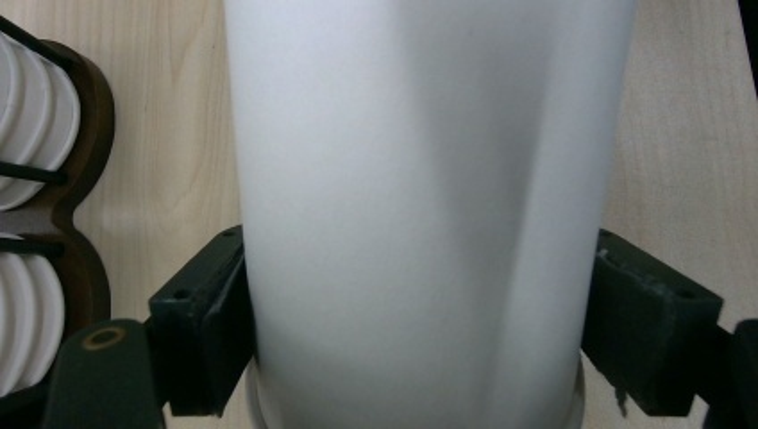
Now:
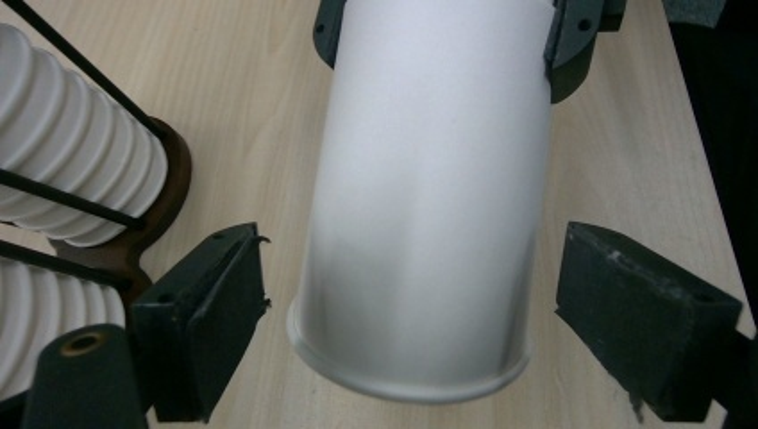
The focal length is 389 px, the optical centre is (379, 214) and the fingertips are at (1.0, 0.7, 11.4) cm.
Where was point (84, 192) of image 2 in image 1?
out of view
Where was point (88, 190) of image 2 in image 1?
out of view
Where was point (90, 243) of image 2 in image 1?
[4, 206]
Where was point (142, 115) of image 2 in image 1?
[29, 39]
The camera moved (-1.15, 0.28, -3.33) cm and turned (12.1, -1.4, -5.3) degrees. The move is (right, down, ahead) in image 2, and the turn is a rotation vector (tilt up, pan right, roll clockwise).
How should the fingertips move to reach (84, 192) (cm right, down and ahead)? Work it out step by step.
In image 1: out of view, so can't triangulate
Depth by eye ~ 20.0 cm
Right of the camera = (x - centre x) * depth / focal length = (84 - 379) * 20.0 / 389 = -15.2 cm
Down from the camera = (y - centre y) * depth / focal length = (192 - 214) * 20.0 / 389 = -1.1 cm
From the fingertips = (right, down, depth) - fingertips = (-15.2, -1.1, 20.0) - (1.0, 0.7, 11.4) = (-16.2, -1.8, 8.6) cm
Would closing now pinch that exact spot? no
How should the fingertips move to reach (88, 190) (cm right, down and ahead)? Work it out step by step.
In image 1: out of view, so can't triangulate
Depth by eye ~ 20.1 cm
Right of the camera ~ -15.2 cm
Down from the camera ~ -1.3 cm
From the fingertips = (right, down, depth) - fingertips = (-15.2, -1.3, 20.1) - (1.0, 0.7, 11.4) = (-16.2, -2.0, 8.7) cm
Would closing now pinch that exact spot? no
